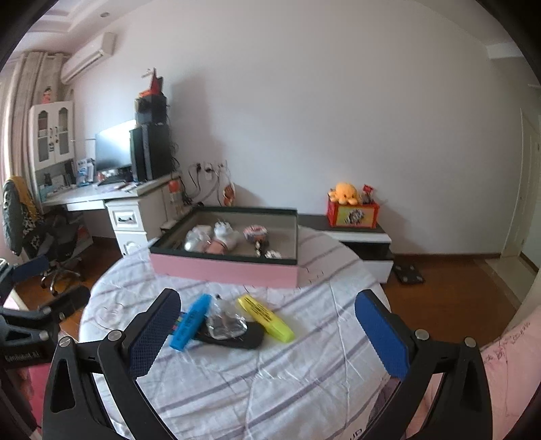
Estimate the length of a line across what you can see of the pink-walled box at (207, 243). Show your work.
True span ≈ 29.9 cm
Opposite edges: (156, 241), (297, 249)
Span in the image = √((297 - 156)² + (249 - 241)²) = 141 px
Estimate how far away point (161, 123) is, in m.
1.151
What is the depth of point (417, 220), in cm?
141.0
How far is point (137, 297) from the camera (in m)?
0.302
